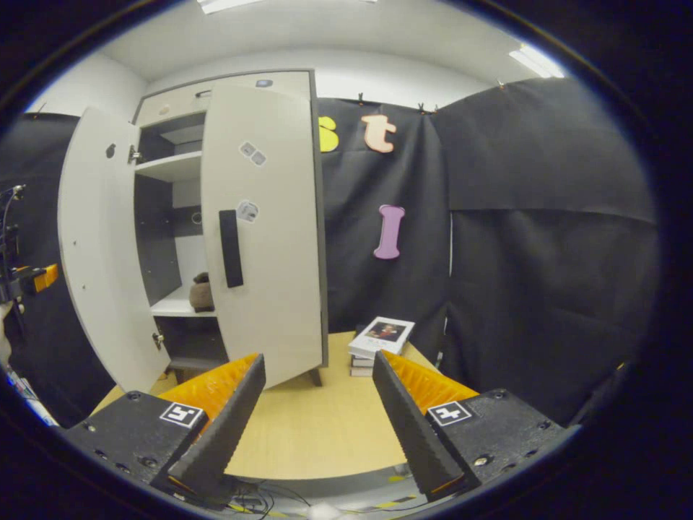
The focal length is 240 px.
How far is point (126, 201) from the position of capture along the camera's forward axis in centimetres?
34.9

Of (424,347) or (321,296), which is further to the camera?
(424,347)

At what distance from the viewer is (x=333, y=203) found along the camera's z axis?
1074 millimetres

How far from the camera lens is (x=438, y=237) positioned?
119.9 cm

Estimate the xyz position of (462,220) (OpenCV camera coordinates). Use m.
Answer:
(0.631, -0.239, 1.112)

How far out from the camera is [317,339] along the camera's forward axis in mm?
582

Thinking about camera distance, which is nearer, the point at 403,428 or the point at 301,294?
the point at 403,428

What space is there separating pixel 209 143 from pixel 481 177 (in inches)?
43.62

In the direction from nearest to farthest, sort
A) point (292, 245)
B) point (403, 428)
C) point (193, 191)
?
point (403, 428) < point (292, 245) < point (193, 191)

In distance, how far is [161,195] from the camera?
0.533 m

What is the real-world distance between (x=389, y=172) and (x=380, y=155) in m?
0.110

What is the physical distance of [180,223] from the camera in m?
0.653

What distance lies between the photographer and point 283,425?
0.454 meters

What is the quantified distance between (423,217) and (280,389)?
1108 millimetres

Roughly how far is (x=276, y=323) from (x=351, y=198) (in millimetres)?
806

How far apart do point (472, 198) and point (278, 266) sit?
1.027 m

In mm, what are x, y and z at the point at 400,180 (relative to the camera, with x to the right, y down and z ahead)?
(290, -465, 1107)

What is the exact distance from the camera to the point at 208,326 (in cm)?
74.6

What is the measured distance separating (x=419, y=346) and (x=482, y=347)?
0.434 m

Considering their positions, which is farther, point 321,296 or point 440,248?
point 440,248

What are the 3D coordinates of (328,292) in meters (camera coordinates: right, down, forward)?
(-0.091, 0.184, 1.144)

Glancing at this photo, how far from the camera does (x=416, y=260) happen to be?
1.206 meters

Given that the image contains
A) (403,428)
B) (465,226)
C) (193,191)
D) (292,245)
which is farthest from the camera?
(465,226)
